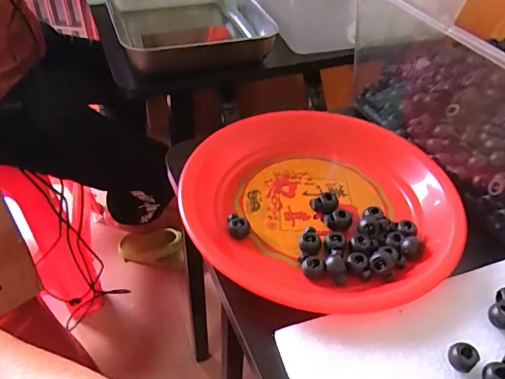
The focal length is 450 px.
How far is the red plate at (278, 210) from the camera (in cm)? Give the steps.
Endpoints: (180, 211), (466, 213)
Actual size ≈ 24.5 cm
Size in the image = √((466 − 180)² + (213 − 211)²) = 286 px
Depth = focal length × actual size ÷ size in the image = 450 × 24.5 ÷ 286 = 38.5 cm
